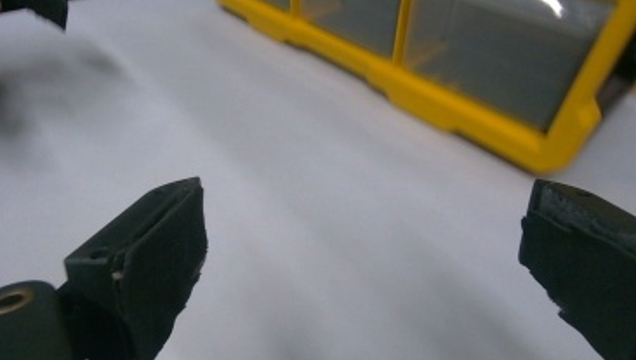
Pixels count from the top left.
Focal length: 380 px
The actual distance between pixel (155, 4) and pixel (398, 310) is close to 44 centimeters.
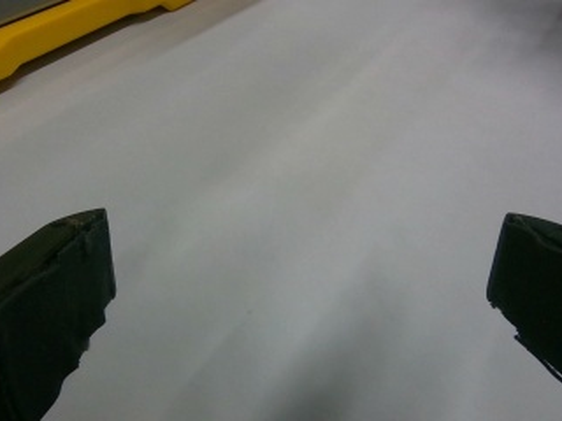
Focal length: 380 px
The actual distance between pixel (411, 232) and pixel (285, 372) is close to 9 centimeters.
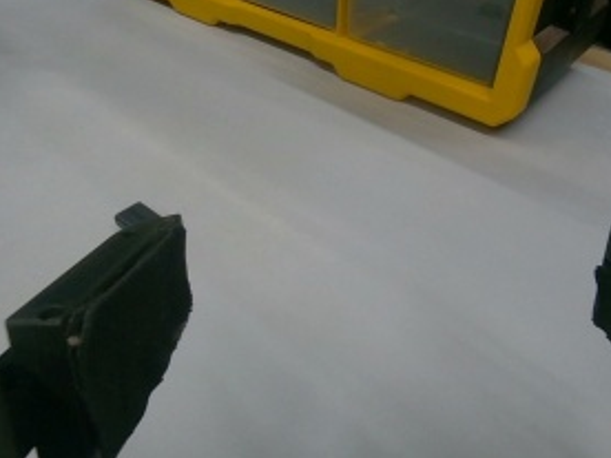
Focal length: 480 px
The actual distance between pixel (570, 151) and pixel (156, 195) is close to 23 centimeters.
